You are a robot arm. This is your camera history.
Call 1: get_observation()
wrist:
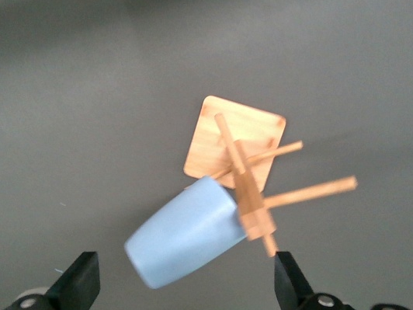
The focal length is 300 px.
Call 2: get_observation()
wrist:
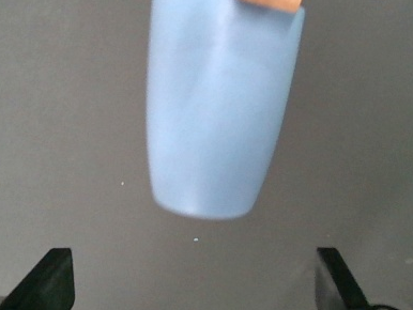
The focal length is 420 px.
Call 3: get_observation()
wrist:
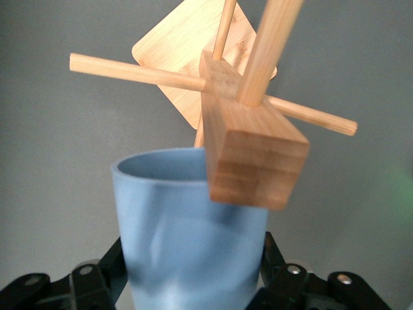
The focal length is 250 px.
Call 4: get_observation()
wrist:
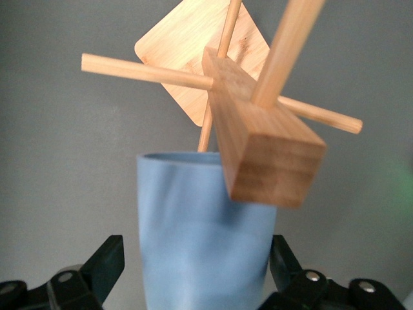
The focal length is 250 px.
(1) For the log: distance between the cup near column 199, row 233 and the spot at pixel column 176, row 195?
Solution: Roughly 2.2 cm
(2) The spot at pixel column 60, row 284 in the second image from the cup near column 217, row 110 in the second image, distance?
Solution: Roughly 9.3 cm
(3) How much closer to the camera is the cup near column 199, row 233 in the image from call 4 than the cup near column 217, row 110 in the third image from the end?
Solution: 6.4 cm
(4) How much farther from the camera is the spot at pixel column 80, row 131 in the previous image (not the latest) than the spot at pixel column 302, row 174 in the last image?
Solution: 34.2 cm
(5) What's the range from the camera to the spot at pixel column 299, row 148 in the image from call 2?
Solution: Roughly 60.3 cm
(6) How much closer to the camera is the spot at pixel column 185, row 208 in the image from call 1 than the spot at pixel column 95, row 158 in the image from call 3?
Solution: 15.8 cm
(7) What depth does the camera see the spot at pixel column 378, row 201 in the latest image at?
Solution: Roughly 52.2 cm
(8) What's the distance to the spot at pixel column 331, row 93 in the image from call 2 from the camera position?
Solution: Roughly 55.5 cm
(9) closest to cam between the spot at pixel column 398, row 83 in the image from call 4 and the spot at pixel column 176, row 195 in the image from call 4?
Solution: The spot at pixel column 176, row 195 in the image from call 4
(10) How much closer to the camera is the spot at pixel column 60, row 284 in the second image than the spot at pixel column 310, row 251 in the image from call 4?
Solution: 43.7 cm
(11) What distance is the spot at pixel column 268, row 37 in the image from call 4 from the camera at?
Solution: Roughly 37.0 cm
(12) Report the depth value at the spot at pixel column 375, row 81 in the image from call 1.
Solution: Roughly 55.8 cm
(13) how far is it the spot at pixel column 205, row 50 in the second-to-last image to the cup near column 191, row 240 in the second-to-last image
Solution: Roughly 31.6 cm
